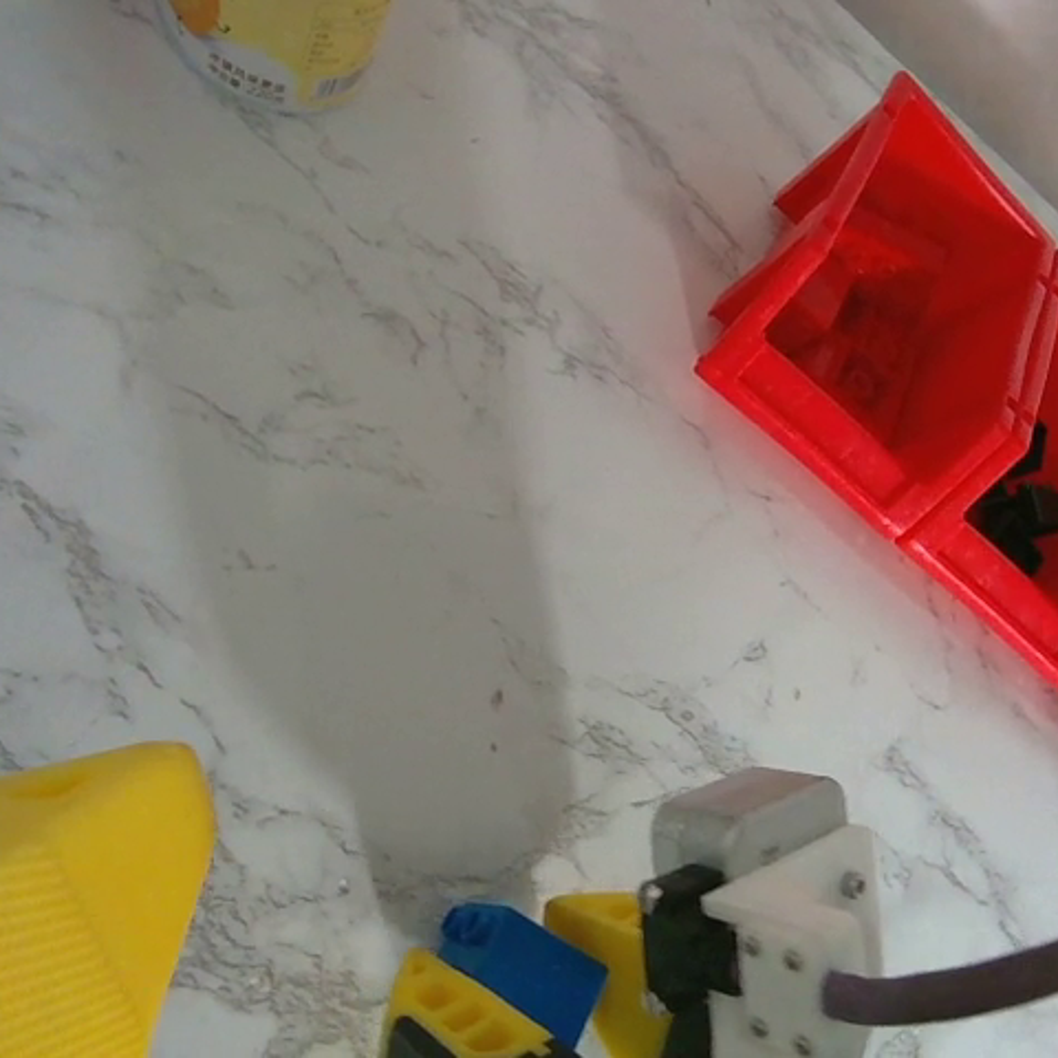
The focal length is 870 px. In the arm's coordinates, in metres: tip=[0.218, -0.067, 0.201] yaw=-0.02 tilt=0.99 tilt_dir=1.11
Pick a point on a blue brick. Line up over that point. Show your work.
Blue brick: at (532, 968)
Where the gripper would land: (280, 810)
Error right in the image ≈ 0.063 m
Error up in the image ≈ -0.040 m
Image right, in the arm's axes = (cos(yaw), sin(yaw)) = (cos(-0.02), sin(-0.02)) = (1.000, -0.020)
Image up, in the arm's axes = (-sin(yaw), cos(yaw)) = (0.020, 1.000)
Move = error right × image right + error up × image up = 0.063 × (1.000, -0.020) + (-0.040) × (0.020, 1.000) = (0.062, -0.041) m
Target = tip + move = (0.218, -0.067) + (0.062, -0.041) = (0.280, -0.108) m
Distance to move = √(0.062² + (-0.041)²) = 0.074 m
Already lined up (within 0.02 m)? 0.074 ≥ 0.02, so no
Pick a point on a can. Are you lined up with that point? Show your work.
Can: at (292, 56)
Where the gripper would land: (280, 810)
Error right in the image ≈ -0.038 m
Error up in the image ≈ 0.242 m
Image right, in the arm's axes = (cos(yaw), sin(yaw)) = (cos(-0.02), sin(-0.02)) = (1.000, -0.020)
Image up, in the arm's axes = (-sin(yaw), cos(yaw)) = (0.020, 1.000)
Move = error right × image right + error up × image up = -0.038 × (1.000, -0.020) + 0.242 × (0.020, 1.000) = (-0.033, 0.243) m
Target = tip + move = (0.218, -0.067) + (-0.033, 0.243) = (0.185, 0.176) m
Distance to move = √((-0.033)² + 0.243²) = 0.245 m
Lined up (within 0.02 m)? 0.245 ≥ 0.02, so no
